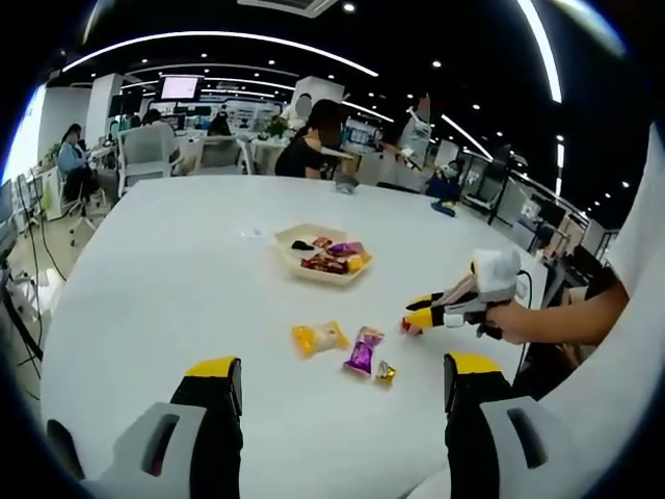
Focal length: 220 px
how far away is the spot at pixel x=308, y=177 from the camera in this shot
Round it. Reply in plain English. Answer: 115 centimeters.
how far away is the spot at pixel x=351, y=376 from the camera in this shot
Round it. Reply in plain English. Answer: 26 centimeters.
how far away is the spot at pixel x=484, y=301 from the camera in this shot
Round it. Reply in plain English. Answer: 26 centimeters.
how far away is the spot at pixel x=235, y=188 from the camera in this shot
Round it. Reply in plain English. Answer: 75 centimeters.
